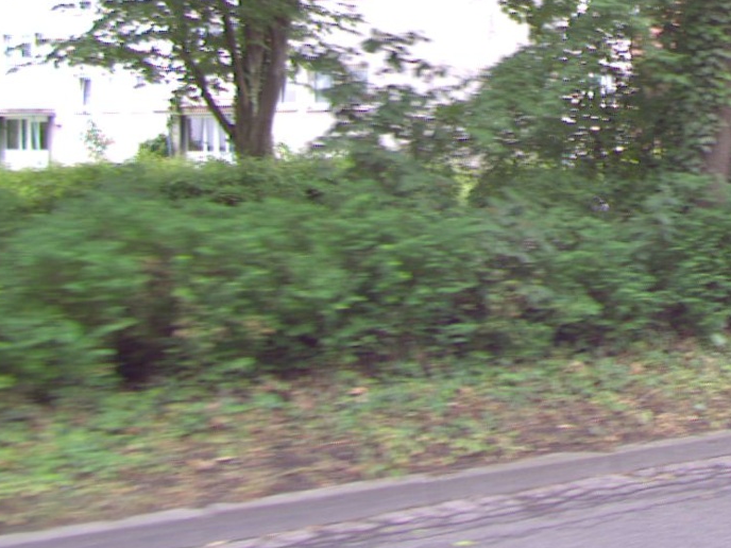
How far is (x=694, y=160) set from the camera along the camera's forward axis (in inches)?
280

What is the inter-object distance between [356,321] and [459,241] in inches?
32.4

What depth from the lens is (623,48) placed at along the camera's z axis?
289 inches

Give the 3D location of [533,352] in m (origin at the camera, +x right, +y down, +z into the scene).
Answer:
(1.02, 0.45, 6.28)

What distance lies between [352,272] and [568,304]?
4.34ft

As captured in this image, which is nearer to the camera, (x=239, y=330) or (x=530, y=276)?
(x=239, y=330)

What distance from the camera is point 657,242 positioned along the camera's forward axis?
7.07m

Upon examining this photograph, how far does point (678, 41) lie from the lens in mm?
7091

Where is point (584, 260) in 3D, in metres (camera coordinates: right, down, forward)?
(1.36, -0.07, 6.39)

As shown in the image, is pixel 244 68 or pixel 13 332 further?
pixel 244 68

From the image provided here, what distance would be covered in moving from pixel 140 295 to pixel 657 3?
3993 millimetres

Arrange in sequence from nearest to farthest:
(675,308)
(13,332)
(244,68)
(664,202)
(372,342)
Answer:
(13,332) → (372,342) → (664,202) → (675,308) → (244,68)

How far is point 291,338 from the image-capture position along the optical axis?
5800mm

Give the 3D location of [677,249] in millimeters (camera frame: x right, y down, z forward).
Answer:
(2050, -145, 6686)

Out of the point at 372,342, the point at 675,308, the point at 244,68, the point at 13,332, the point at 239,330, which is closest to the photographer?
the point at 13,332

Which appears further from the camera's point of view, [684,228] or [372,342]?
[684,228]

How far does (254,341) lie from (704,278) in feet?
9.82

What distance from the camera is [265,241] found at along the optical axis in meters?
5.67

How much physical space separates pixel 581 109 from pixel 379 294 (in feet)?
8.46

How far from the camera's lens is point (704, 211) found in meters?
6.66

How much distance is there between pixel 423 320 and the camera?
603cm

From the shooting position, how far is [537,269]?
6409 mm

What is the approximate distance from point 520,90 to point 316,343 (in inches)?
105
